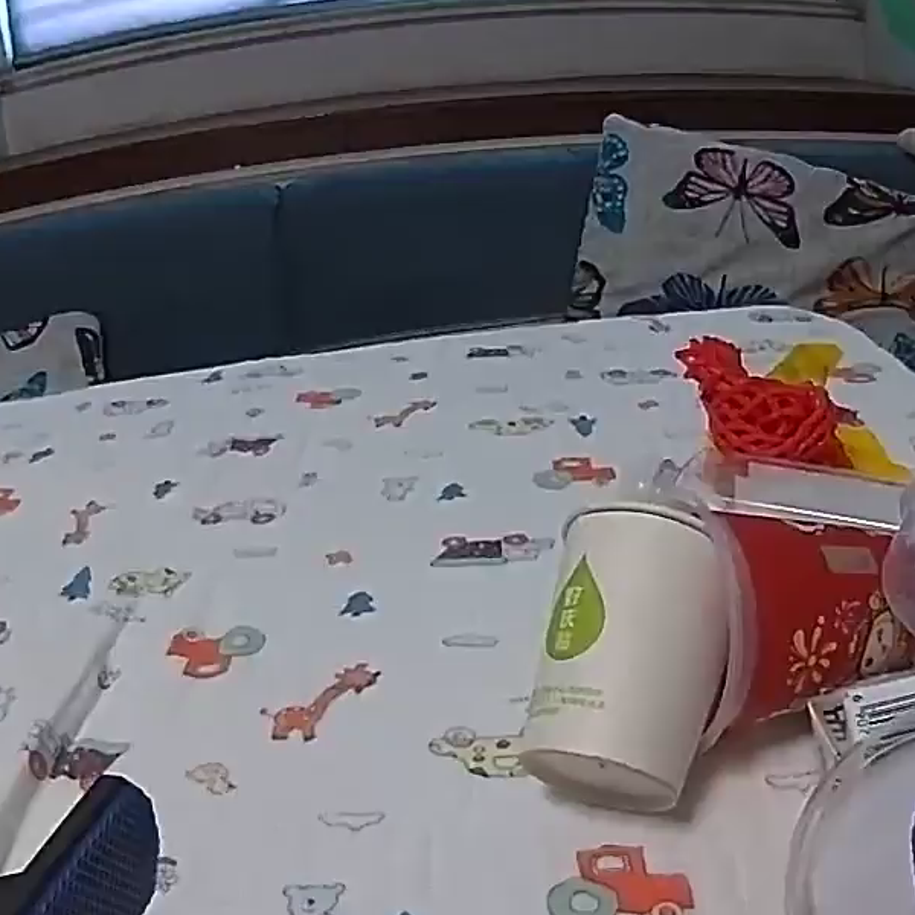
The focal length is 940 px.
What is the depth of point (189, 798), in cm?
31.6
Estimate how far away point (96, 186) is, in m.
1.56
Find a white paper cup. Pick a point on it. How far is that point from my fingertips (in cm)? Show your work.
Where the fingertips would meet: at (526, 765), depth ≈ 13.1 cm
White paper cup: at (636, 621), depth ≈ 28.7 cm
Ahead = object depth - fingertip depth = 28.7 - 13.1 = 15.6 cm
Right of the fingertips ≈ 3.4 cm
Down from the fingertips ≈ -0.4 cm
Straight-line distance = √(ahead² + right² + down²) = √(15.6² + 3.4² + (-0.4)²) = 16.0 cm
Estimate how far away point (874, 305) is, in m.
1.35
